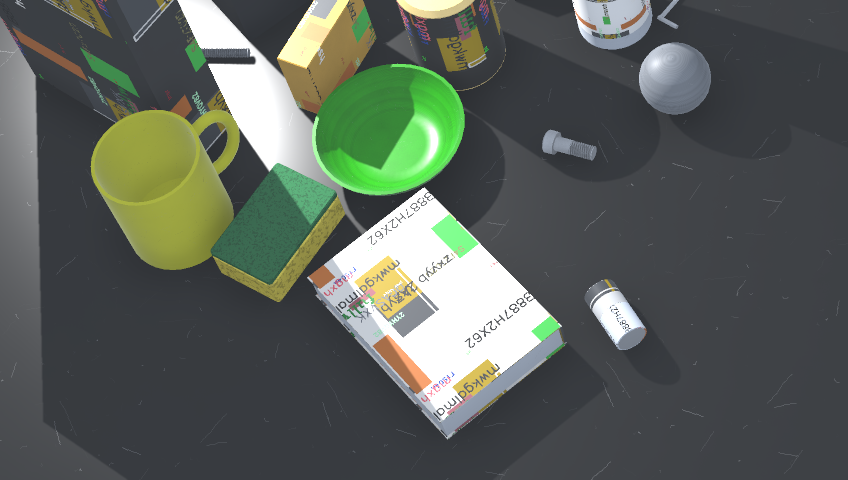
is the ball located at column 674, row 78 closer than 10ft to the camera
yes
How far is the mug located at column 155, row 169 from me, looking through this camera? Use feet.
6.2
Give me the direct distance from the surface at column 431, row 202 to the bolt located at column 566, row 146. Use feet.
0.4
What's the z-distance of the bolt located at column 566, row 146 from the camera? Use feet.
6.1
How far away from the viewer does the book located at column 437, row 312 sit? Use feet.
5.8
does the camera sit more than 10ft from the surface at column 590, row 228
no
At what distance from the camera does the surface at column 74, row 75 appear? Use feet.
6.3
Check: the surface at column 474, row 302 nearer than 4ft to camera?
no
